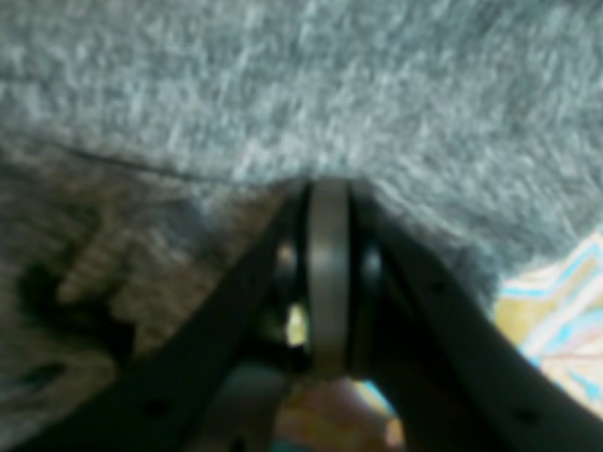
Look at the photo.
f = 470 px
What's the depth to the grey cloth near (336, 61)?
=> The depth is 112 mm.
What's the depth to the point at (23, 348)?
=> The depth is 104 mm.
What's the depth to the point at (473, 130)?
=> The depth is 116 mm.
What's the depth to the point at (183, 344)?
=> The depth is 68 mm.
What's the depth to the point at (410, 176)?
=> The depth is 116 mm.
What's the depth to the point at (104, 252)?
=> The depth is 103 mm.
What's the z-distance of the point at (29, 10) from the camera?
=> 106 mm.
